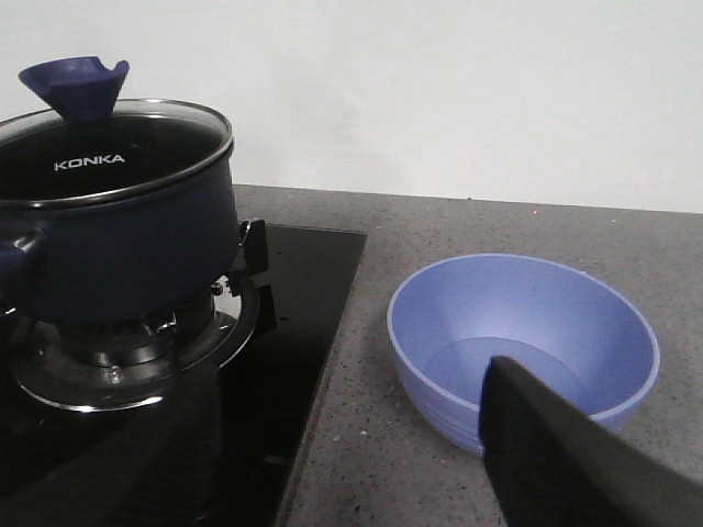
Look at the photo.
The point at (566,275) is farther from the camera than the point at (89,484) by eleven inches.
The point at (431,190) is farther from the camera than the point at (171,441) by twenty-one inches.
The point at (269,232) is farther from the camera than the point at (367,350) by five inches.
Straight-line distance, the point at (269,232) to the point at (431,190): eight inches.
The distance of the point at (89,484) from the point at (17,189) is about ten inches.
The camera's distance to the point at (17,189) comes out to eleven inches.
